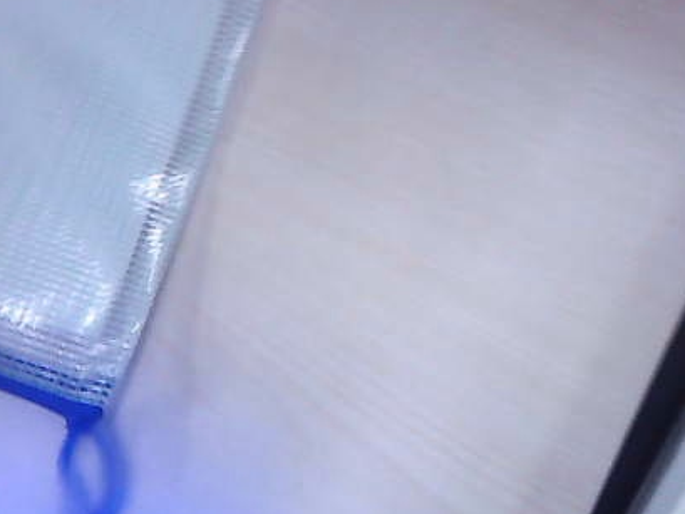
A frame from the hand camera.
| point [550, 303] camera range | 26 cm |
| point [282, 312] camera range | 27 cm |
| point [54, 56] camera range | 28 cm |
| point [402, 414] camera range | 26 cm |
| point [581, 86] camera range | 26 cm |
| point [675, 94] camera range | 26 cm |
